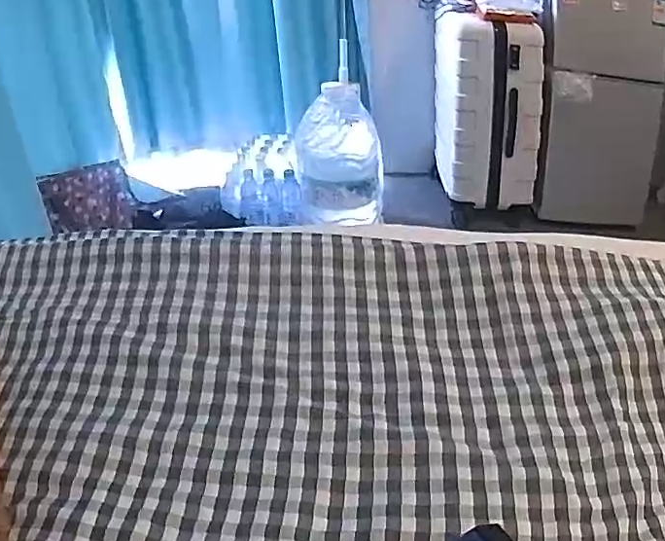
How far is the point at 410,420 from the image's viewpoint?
1.359ft

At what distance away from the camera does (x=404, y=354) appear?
1.516ft

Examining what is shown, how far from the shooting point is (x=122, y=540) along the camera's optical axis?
32.7cm

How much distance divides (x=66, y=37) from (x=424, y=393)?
177.4 cm

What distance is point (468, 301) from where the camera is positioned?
0.50m

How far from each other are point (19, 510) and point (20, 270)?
27.9 cm

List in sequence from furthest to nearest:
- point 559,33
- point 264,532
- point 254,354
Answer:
point 559,33, point 254,354, point 264,532

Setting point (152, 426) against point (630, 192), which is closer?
point (152, 426)

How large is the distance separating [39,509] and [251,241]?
299 millimetres

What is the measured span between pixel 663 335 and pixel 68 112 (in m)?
1.82

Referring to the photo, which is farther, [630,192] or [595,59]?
[630,192]

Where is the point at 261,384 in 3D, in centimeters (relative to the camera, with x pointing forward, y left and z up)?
(43.8, 5.3, -8.5)

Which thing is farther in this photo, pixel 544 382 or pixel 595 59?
pixel 595 59

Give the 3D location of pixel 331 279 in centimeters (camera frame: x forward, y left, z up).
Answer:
(51.9, 0.1, -0.8)

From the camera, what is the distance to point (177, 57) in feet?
6.75

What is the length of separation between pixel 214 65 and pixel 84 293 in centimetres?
174.8

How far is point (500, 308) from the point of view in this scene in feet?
1.59

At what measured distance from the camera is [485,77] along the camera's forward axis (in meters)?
1.61

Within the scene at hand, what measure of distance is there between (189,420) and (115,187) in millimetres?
1519

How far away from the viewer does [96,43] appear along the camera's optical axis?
187.7cm

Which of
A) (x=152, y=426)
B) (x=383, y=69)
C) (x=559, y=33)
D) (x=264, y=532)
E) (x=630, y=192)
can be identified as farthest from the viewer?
(x=383, y=69)

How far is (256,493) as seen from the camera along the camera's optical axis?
0.37m

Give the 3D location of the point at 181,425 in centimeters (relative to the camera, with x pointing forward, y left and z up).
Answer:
(41.1, 10.8, -11.1)
